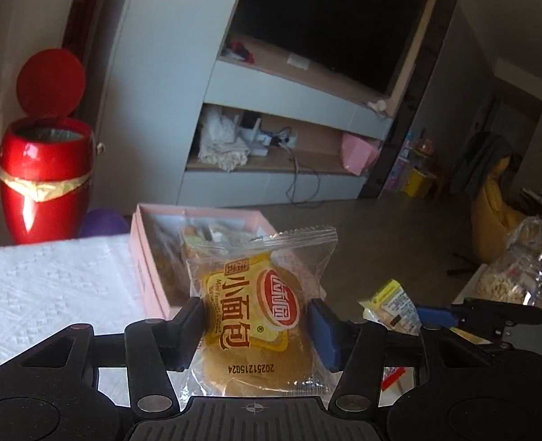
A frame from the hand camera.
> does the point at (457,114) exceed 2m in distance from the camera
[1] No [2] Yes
2
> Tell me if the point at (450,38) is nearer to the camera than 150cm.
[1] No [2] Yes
1
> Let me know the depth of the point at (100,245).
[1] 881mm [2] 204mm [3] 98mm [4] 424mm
4
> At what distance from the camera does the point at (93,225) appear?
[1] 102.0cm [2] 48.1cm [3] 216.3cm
1
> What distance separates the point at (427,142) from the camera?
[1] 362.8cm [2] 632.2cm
1
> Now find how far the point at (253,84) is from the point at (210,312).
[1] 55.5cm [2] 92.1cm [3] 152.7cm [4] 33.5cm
3
